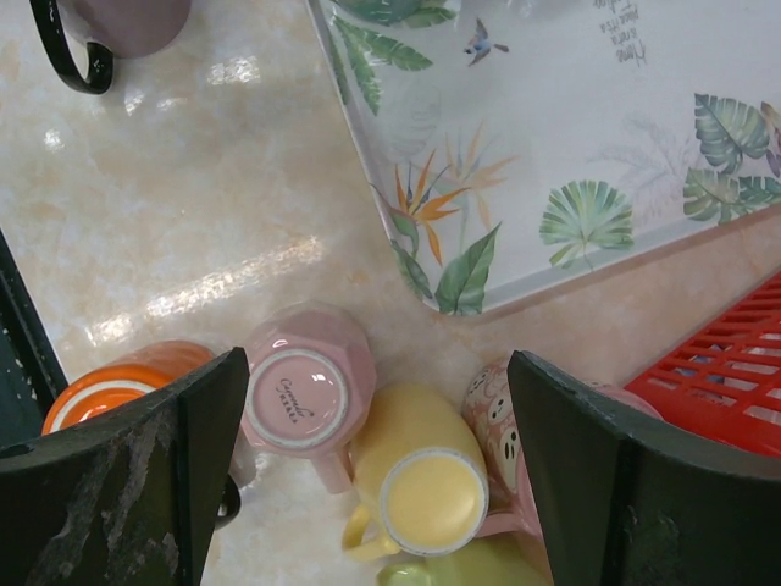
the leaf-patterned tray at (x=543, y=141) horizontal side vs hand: Right.
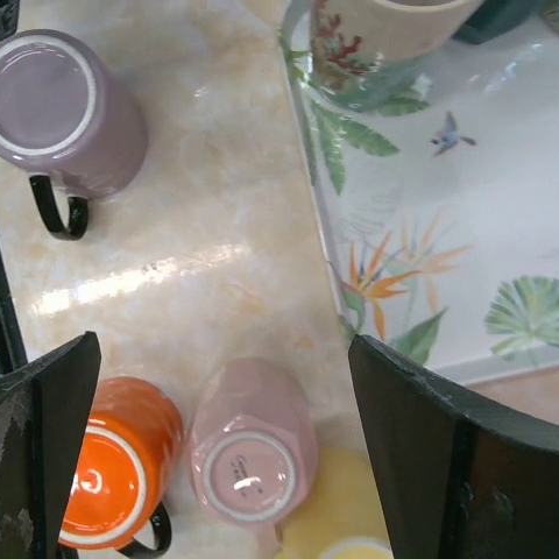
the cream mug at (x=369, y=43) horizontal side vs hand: Right.
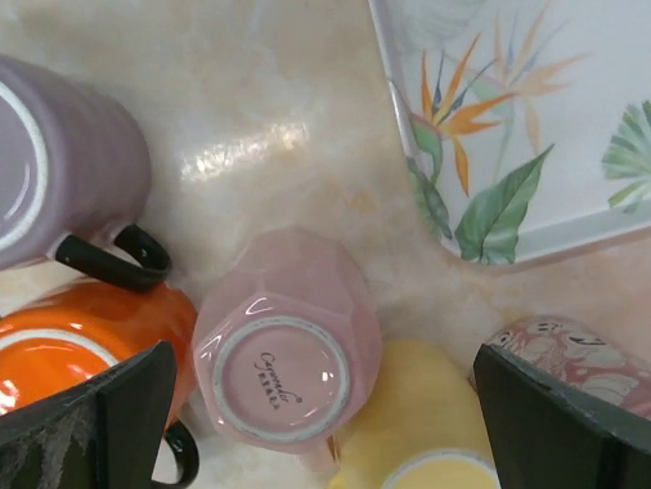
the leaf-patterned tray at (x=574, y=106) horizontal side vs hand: Right.
